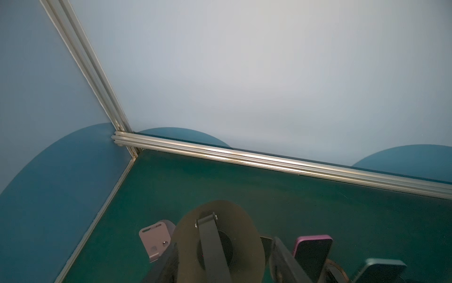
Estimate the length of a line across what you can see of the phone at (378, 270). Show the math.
True size ≈ 7.6 cm
Edge pixels: (359, 270), (403, 270)
Apparent size = 403 - 359 = 44 px
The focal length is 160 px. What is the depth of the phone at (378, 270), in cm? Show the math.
Distance from the camera = focal length · true size / apparent size = 160 · 7.6 / 44 = 27.6 cm
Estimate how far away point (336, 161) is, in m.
0.504
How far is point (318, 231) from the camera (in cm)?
45.8
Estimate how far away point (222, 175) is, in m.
0.559
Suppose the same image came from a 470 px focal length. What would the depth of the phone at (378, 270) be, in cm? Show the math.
Distance from the camera = focal length · true size / apparent size = 470 · 7.6 / 44 = 81.2 cm
